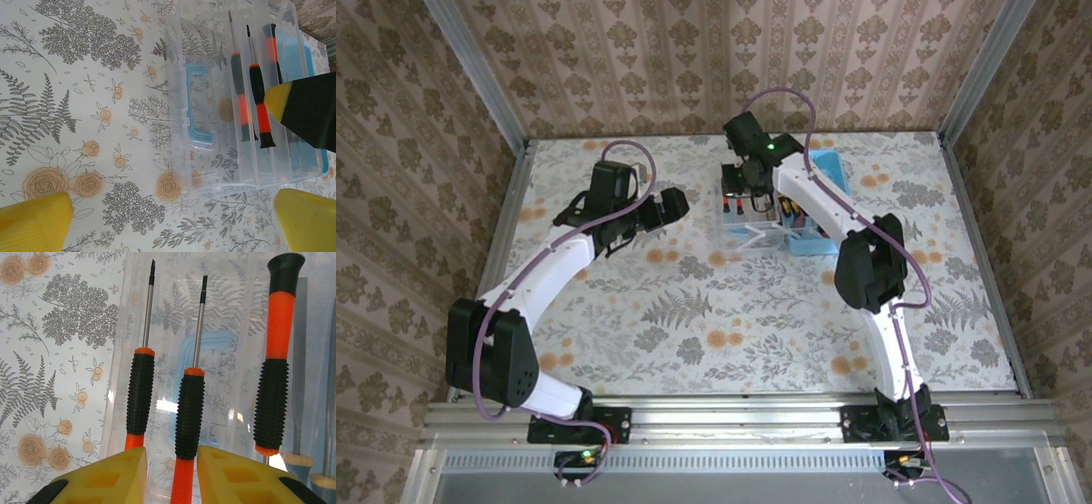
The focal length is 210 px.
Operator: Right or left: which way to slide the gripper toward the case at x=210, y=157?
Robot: right
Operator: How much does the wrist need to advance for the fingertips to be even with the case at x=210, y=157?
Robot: 0.204 metres
